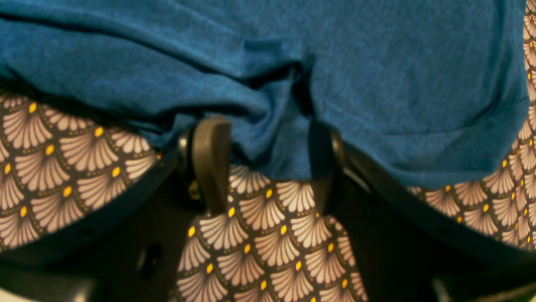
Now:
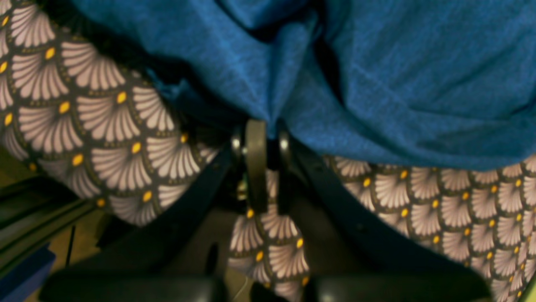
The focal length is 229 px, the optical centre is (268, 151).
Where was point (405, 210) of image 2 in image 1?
hidden
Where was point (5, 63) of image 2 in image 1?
out of view
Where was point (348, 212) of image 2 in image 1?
on the gripper
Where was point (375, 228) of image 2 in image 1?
on the gripper
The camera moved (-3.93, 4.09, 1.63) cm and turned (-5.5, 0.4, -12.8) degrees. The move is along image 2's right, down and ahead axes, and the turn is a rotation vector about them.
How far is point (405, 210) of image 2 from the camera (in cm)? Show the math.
Same point in image 1: hidden, so can't triangulate
Estimated depth: about 16.5 cm
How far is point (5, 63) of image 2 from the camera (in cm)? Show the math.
Same point in image 1: out of view, so can't triangulate
Estimated depth: about 11.4 cm
